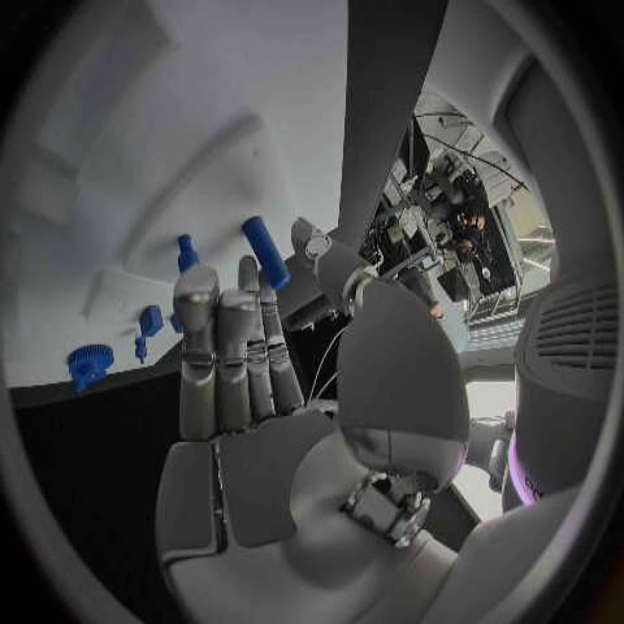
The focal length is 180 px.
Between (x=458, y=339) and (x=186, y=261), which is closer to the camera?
(x=186, y=261)

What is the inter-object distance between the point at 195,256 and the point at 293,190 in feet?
0.263

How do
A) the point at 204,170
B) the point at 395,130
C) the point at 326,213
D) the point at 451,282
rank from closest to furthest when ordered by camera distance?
the point at 204,170
the point at 395,130
the point at 326,213
the point at 451,282

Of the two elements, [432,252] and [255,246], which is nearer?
[255,246]

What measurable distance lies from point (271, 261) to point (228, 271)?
8.0 centimetres

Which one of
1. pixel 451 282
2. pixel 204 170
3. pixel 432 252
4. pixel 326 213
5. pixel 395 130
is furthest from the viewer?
pixel 451 282

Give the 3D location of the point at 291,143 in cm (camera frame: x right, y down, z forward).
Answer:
(-0.9, -8.0, 8.6)

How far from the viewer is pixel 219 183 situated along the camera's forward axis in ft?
0.262

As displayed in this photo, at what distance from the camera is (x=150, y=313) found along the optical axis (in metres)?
0.117

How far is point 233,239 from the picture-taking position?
0.425 ft

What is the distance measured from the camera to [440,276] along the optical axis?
261.3 centimetres

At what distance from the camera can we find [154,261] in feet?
0.299

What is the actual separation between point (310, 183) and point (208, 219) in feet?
0.260

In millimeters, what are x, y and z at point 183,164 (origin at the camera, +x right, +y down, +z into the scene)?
(-59, -57, 60)

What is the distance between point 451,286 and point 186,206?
3.302m

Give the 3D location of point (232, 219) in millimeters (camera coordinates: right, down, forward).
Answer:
(-53, -52, 109)

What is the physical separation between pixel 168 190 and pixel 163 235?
0.026m

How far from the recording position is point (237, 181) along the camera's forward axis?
8.6 cm

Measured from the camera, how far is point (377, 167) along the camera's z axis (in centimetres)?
14.4

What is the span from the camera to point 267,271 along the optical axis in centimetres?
11.3

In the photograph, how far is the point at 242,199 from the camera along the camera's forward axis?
100 mm

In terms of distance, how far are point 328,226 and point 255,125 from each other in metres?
0.153

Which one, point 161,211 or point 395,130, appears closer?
point 161,211
